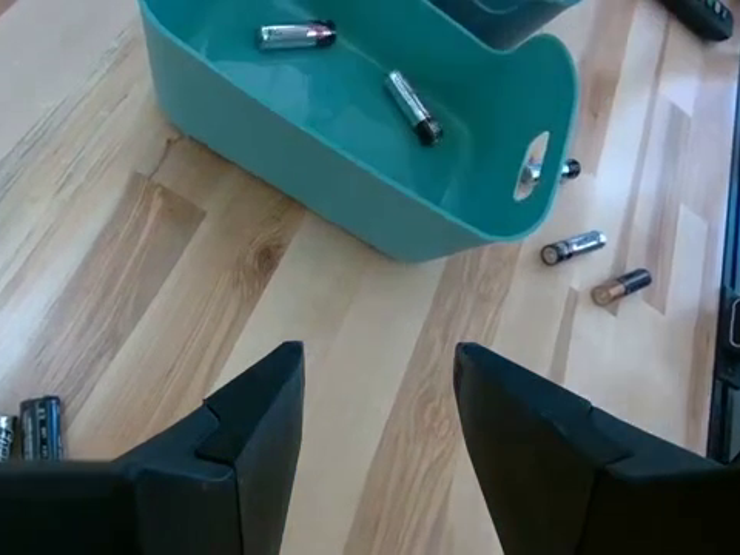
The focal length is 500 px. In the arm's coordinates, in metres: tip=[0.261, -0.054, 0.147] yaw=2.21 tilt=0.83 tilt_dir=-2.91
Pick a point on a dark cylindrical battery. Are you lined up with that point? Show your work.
Dark cylindrical battery: at (39, 409)
Where the gripper would land if it went straight down: (232, 437)
Error right in the picture ≈ -0.081 m
Error up in the picture ≈ 0.007 m
Picture right, in the arm's axes = (cos(yaw), sin(yaw)) = (cos(2.21), sin(2.21)) = (-0.597, 0.803)
Picture up, in the arm's axes = (-sin(yaw), cos(yaw)) = (-0.803, -0.597)
Move = error right × picture right + error up × picture up = -0.081 × (-0.597, 0.803) + 0.007 × (-0.803, -0.597) = (0.043, -0.069) m
Goal = tip + move = (0.261, -0.054) + (0.043, -0.069) = (0.304, -0.123) m
Length of the move = √(0.043² + (-0.069)²) = 0.081 m
Lined up (within 0.02 m)? 0.081 ≥ 0.02, so no
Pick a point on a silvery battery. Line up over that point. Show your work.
Silvery battery: at (312, 33)
Where the gripper would land if it went straight down: (232, 437)
Error right in the picture ≈ 0.021 m
Error up in the picture ≈ 0.231 m
Picture right, in the arm's axes = (cos(yaw), sin(yaw)) = (cos(2.21), sin(2.21)) = (-0.597, 0.803)
Picture up, in the arm's axes = (-sin(yaw), cos(yaw)) = (-0.803, -0.597)
Move = error right × picture right + error up × picture up = 0.021 × (-0.597, 0.803) + 0.231 × (-0.803, -0.597) = (-0.198, -0.121) m
Goal = tip + move = (0.261, -0.054) + (-0.198, -0.121) = (0.063, -0.175) m
Length of the move = √((-0.198)² + (-0.121)²) = 0.232 m
Lined up before moving (within 0.02 m)? 0.232 ≥ 0.02, so no
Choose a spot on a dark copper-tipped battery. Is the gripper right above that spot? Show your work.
Dark copper-tipped battery: at (429, 131)
Where the gripper would land if it went straight down: (232, 437)
Error right in the picture ≈ 0.103 m
Error up in the picture ≈ 0.187 m
Picture right, in the arm's axes = (cos(yaw), sin(yaw)) = (cos(2.21), sin(2.21)) = (-0.597, 0.803)
Picture up, in the arm's axes = (-sin(yaw), cos(yaw)) = (-0.803, -0.597)
Move = error right × picture right + error up × picture up = 0.103 × (-0.597, 0.803) + 0.187 × (-0.803, -0.597) = (-0.212, -0.029) m
Goal = tip + move = (0.261, -0.054) + (-0.212, -0.029) = (0.049, -0.083) m
Length of the move = √((-0.212)² + (-0.029)²) = 0.214 m
Lined up (within 0.02 m)? 0.214 ≥ 0.02, so no
